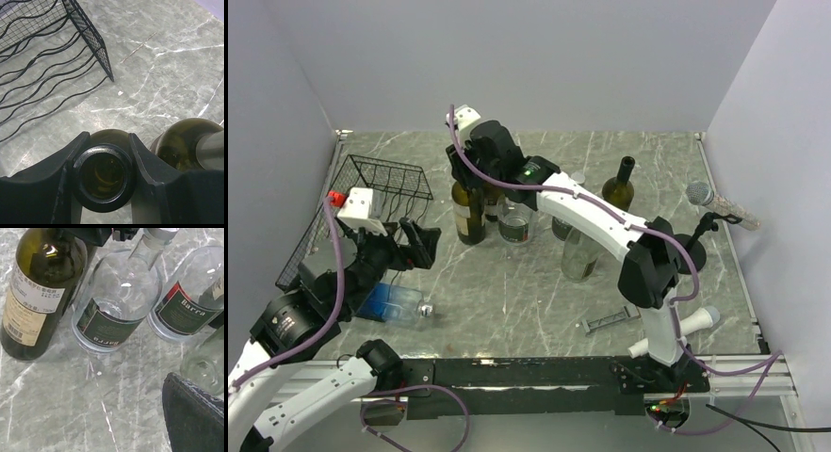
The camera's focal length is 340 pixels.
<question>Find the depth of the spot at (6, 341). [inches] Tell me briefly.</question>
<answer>Depth: 17.8 inches.</answer>
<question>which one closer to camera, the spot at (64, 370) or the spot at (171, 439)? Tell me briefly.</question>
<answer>The spot at (171, 439) sits closer.</answer>
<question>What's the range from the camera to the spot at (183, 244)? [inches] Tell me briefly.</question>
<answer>Estimated at 28.1 inches.</answer>
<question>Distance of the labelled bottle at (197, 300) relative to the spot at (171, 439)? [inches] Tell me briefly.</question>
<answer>Roughly 14.7 inches in a straight line.</answer>
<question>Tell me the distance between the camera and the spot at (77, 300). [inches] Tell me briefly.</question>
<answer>About 20.9 inches.</answer>
